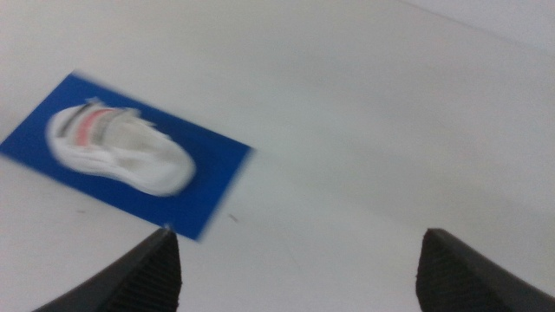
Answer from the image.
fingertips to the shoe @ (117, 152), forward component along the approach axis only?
Around 188 millimetres forward.
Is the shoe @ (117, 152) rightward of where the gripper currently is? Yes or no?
No.
